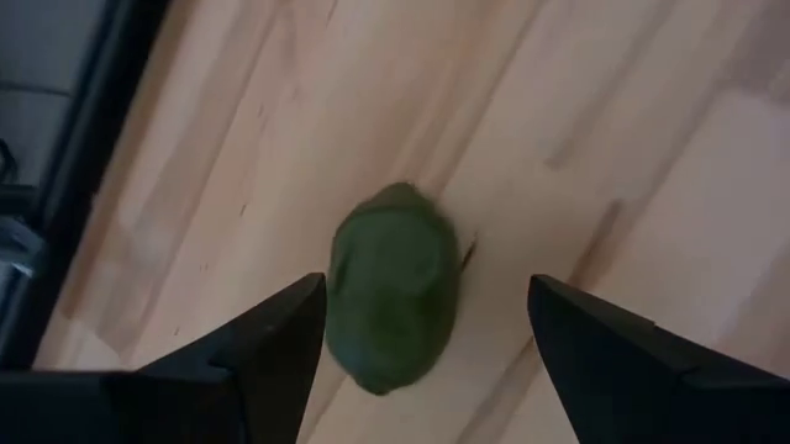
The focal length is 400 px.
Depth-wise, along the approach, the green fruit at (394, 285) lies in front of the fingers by 3 cm.
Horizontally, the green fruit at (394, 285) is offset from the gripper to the left.
